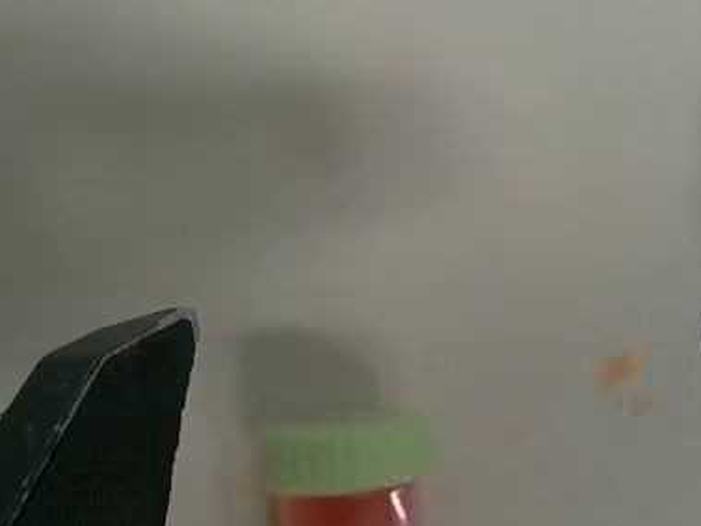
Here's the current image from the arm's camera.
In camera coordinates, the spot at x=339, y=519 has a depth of 0.14 meters.
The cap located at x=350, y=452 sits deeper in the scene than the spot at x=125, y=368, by 0.06 meters.
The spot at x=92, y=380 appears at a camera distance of 0.07 meters.
